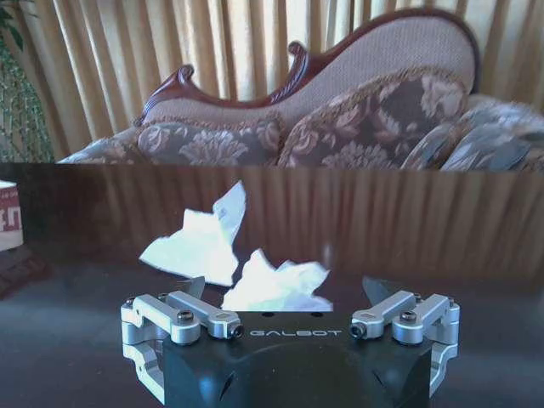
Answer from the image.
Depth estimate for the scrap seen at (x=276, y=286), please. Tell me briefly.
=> That's 248 millimetres.
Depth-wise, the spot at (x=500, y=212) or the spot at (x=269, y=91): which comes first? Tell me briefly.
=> That would be the spot at (x=500, y=212).
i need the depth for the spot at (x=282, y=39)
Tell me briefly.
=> 2014 millimetres or so.
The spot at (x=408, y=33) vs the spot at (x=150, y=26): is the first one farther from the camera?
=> No
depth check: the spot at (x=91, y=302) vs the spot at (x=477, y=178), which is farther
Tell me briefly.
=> the spot at (x=477, y=178)
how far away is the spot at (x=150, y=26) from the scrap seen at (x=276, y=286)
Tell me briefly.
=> 2359 millimetres
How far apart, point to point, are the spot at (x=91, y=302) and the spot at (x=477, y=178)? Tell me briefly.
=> Around 503 millimetres.
